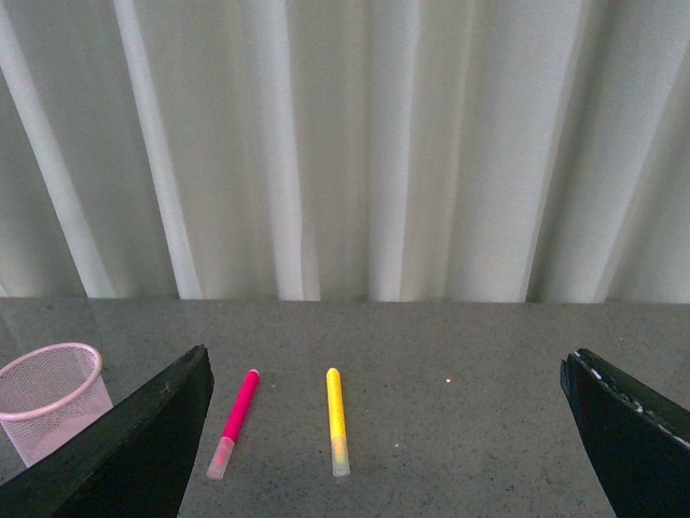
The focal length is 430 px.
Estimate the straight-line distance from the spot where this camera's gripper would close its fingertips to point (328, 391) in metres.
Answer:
0.38

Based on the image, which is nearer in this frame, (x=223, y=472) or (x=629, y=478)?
(x=629, y=478)

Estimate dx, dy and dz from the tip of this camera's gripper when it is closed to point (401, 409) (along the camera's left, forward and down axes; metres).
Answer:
(-0.052, 0.356, 0.132)

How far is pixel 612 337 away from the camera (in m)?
0.56

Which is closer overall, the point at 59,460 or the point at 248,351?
the point at 59,460

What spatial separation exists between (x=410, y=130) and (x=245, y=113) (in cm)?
21.1

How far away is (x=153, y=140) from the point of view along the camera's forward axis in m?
0.52

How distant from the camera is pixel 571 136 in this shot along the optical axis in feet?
1.78

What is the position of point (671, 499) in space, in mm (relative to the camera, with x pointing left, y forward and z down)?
(-53, 70, 38)

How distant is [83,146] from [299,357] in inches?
15.40

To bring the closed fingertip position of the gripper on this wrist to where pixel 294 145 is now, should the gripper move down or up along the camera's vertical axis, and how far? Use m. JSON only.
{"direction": "up", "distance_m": 0.167}

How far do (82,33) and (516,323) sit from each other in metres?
0.66

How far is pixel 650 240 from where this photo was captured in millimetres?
613

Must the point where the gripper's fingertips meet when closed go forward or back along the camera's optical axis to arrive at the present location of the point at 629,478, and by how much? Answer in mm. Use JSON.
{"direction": "back", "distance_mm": 22}

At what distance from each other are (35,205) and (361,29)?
52.6cm

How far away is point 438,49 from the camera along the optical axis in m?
0.49

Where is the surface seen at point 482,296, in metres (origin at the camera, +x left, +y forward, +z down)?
(-0.209, 0.654, 0.049)

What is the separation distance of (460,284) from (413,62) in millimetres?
331

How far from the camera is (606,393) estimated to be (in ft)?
0.27

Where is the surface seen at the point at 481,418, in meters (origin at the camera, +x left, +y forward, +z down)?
(-0.141, 0.443, 0.159)

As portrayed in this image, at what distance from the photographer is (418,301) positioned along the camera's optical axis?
0.67 meters

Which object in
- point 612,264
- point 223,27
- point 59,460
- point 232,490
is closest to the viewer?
point 59,460

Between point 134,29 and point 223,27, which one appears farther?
point 223,27

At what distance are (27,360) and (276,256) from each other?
323 mm

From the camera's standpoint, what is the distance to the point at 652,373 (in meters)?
0.50

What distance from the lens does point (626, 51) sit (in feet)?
1.58

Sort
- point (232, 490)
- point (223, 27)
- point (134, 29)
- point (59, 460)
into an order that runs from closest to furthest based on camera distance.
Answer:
point (59, 460), point (232, 490), point (134, 29), point (223, 27)
